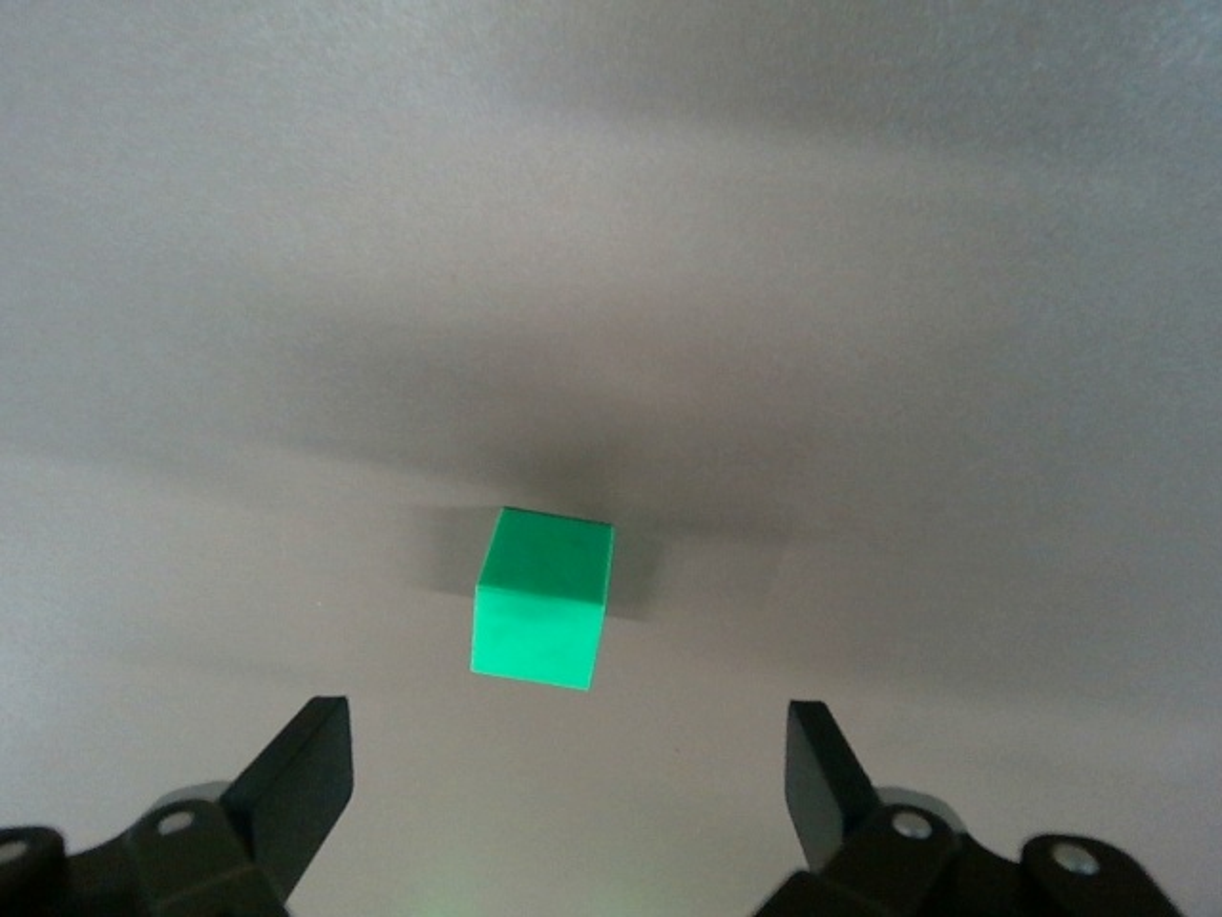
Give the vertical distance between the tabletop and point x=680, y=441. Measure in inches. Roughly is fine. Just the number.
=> 0
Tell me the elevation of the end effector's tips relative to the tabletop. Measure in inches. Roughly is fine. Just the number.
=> 3
